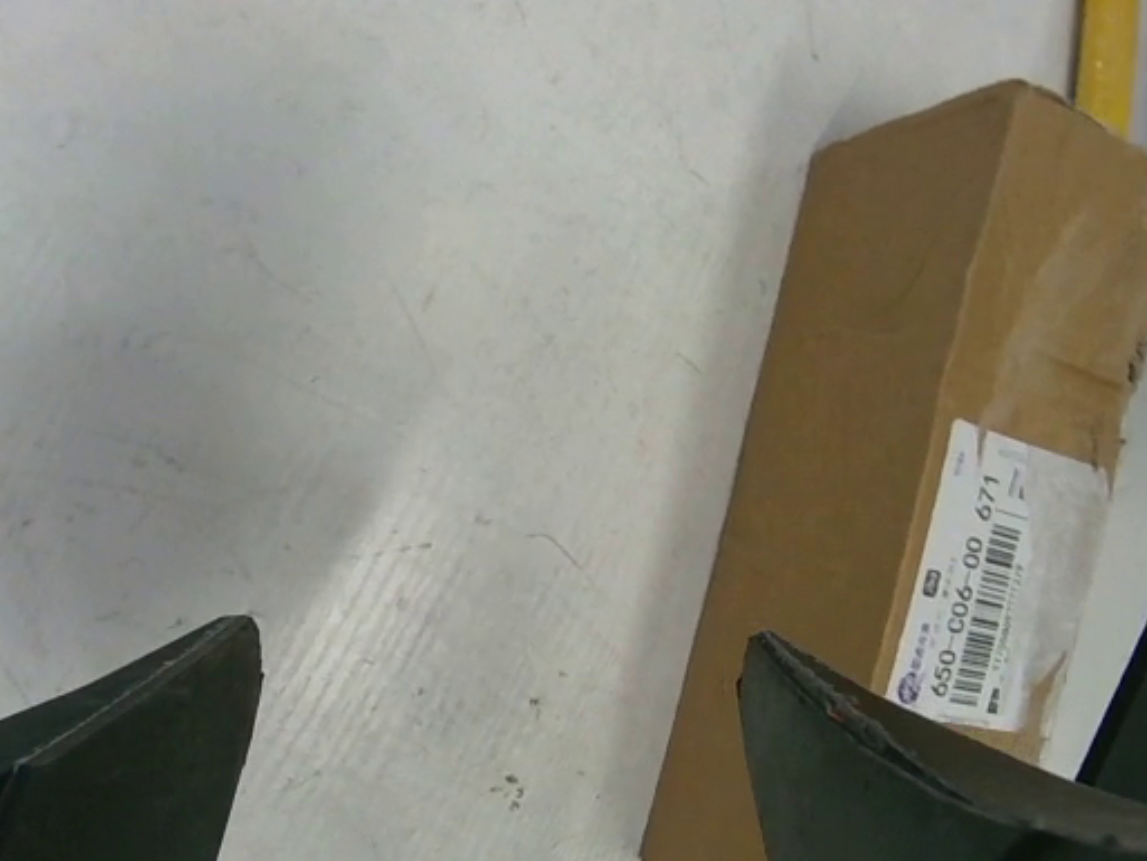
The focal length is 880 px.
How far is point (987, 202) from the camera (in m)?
0.21
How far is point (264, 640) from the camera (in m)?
0.22
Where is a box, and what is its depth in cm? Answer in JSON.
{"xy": [984, 256], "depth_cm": 21.2}
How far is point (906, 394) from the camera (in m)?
0.22
